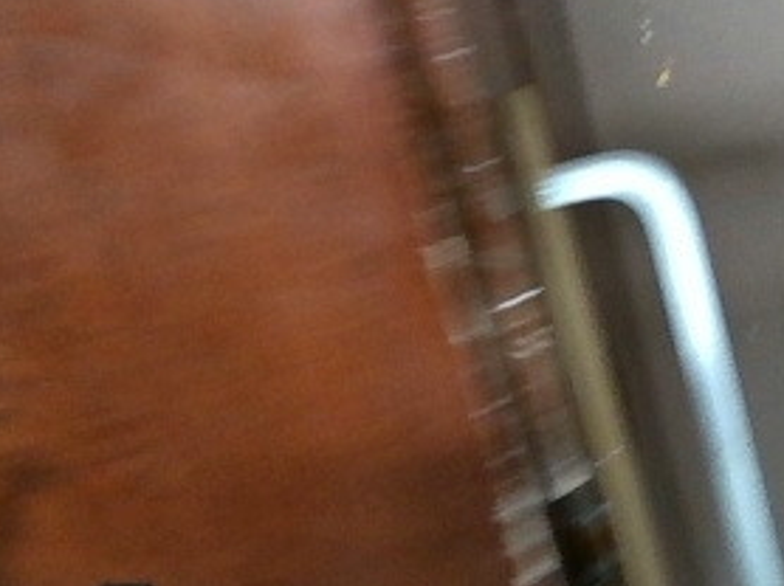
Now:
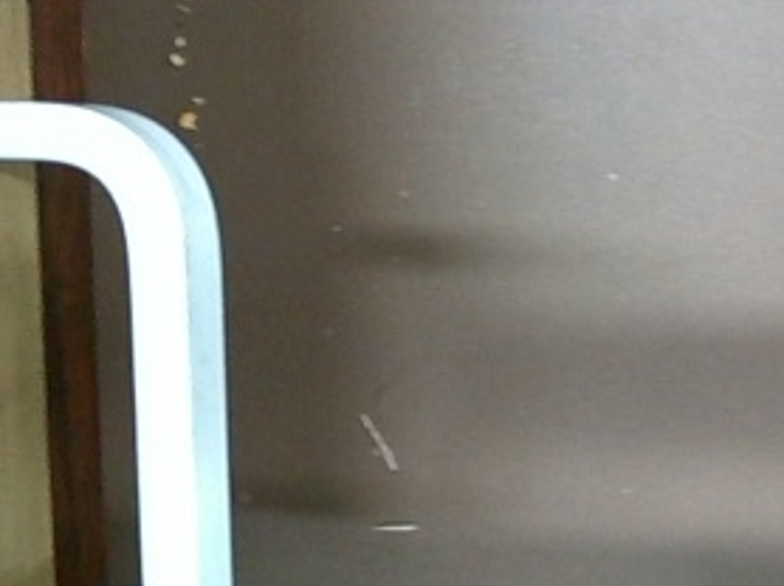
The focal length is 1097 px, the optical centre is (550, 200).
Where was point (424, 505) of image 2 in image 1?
out of view
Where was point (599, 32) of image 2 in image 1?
out of view
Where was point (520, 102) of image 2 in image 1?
out of view
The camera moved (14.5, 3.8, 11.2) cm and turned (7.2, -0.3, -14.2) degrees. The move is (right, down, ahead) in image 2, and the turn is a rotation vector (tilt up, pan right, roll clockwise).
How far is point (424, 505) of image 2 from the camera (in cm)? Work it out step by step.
Same point in image 1: out of view, so can't triangulate
Depth by eye ≈ 29.3 cm
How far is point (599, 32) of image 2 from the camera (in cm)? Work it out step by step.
Same point in image 1: out of view, so can't triangulate
Depth by eye ≈ 27.5 cm
